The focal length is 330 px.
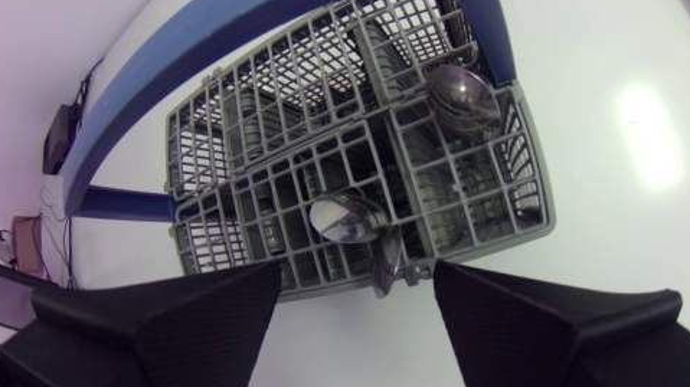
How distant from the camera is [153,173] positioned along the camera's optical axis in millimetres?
426

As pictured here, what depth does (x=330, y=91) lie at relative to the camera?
157 mm

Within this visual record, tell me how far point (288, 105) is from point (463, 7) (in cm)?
12.1

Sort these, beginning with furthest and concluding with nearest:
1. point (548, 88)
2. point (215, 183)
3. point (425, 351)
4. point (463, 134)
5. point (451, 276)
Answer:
point (425, 351), point (548, 88), point (215, 183), point (463, 134), point (451, 276)

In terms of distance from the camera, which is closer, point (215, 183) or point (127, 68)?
point (127, 68)

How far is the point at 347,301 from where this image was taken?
0.278m

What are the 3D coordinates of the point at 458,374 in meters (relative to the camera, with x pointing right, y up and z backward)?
(0.092, -0.152, -0.231)

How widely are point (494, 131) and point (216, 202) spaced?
0.156m

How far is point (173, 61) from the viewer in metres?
0.062

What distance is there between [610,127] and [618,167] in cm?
3.2

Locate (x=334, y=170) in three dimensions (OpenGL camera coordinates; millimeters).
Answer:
(-5, 11, -155)

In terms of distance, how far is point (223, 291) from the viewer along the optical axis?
70 millimetres

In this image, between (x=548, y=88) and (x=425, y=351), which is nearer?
(x=548, y=88)

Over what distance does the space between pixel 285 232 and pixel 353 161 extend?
0.050 meters

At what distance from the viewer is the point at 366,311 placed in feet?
0.884

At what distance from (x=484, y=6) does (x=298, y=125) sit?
0.113 meters

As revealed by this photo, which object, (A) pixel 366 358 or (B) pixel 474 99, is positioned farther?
(A) pixel 366 358

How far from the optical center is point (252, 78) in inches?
7.13

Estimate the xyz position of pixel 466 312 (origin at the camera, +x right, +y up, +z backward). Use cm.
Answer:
(3.5, -3.6, -8.8)

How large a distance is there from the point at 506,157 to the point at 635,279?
0.592 ft

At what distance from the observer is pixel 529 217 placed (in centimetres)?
12.0

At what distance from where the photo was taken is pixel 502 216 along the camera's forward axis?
4.98 inches

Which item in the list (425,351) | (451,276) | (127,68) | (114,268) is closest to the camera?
(127,68)
